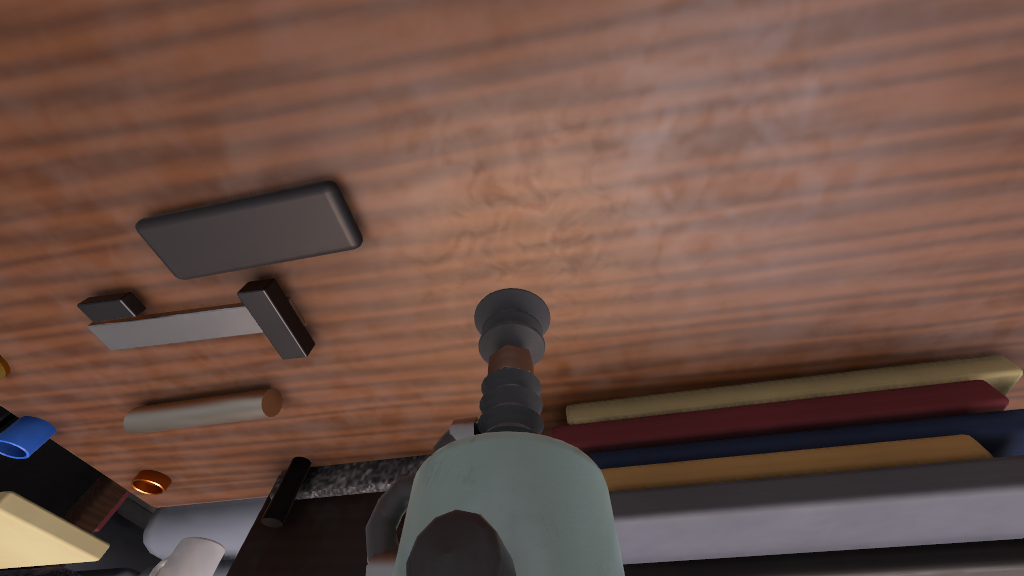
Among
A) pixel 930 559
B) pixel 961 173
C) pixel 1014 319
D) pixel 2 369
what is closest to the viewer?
pixel 961 173

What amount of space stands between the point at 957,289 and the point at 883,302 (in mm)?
62

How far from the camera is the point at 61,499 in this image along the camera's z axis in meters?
1.141

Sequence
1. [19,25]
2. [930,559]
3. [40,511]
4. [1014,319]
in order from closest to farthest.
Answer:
[19,25], [930,559], [1014,319], [40,511]

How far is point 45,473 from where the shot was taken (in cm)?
111.6

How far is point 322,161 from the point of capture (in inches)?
11.62

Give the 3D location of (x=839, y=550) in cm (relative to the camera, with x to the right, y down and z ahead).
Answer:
(31.1, 24.9, 36.1)

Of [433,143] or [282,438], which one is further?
[282,438]

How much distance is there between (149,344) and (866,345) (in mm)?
750

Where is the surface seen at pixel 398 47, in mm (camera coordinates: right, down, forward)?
(-75, -159, 252)

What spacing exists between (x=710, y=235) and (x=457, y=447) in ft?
1.064

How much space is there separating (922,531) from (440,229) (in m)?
0.502

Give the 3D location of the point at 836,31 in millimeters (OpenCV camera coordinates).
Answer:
(208, -164, 244)

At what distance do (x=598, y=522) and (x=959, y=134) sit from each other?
16.12 inches

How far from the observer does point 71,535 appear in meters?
0.651

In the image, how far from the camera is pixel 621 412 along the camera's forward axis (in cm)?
43.1

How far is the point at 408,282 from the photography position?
1.179ft

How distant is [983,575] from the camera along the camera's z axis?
0.338 m

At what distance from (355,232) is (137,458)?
1.774ft

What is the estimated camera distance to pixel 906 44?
0.247 m

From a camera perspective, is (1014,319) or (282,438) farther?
(282,438)

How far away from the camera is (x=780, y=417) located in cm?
38.9

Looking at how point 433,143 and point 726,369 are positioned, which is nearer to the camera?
point 433,143
